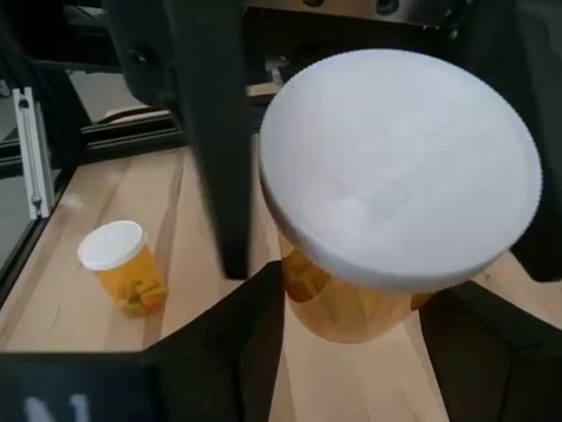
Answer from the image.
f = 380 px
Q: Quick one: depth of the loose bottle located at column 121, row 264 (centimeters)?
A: 27.5 centimeters.
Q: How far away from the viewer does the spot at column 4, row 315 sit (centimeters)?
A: 33.3 centimeters.
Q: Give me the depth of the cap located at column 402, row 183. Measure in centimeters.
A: 5.8 centimeters.
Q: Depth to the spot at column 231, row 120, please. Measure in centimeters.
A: 7.0 centimeters.
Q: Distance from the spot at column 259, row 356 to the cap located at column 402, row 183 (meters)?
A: 0.044 meters.
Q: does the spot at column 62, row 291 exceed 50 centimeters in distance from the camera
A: Nope.
